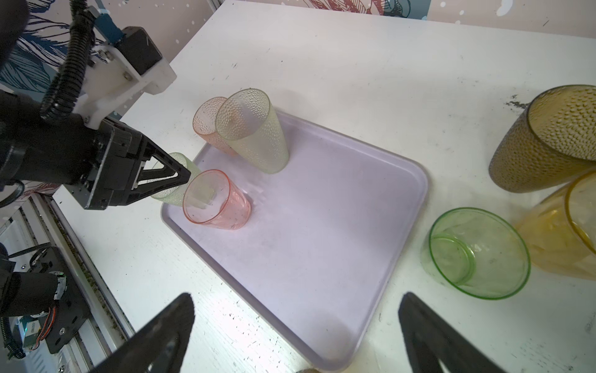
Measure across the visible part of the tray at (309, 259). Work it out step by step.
True size ≈ 27.5 cm
Opposite edges: (248, 303), (326, 129)
Apparent size = √((326 − 248)² + (303 − 129)²) = 191 px
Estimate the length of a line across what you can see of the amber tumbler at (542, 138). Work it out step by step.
True size ≈ 9.1 cm
Opposite edges: (542, 93), (542, 188)
Apparent size = 188 − 93 = 95 px
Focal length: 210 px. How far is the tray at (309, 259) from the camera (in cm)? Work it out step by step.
Depth = focal length × true size ÷ apparent size = 210 × 27.5 ÷ 191 = 30.2 cm
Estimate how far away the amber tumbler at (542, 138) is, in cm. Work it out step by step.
Depth = focal length × true size ÷ apparent size = 210 × 9.1 ÷ 95 = 20.1 cm
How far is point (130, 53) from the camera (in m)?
0.178
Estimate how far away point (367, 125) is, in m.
0.348
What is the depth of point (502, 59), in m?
0.328
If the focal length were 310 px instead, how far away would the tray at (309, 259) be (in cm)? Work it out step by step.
Depth = focal length × true size ÷ apparent size = 310 × 27.5 ÷ 191 = 44.6 cm
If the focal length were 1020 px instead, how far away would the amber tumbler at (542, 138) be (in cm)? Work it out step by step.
Depth = focal length × true size ÷ apparent size = 1020 × 9.1 ÷ 95 = 97.7 cm
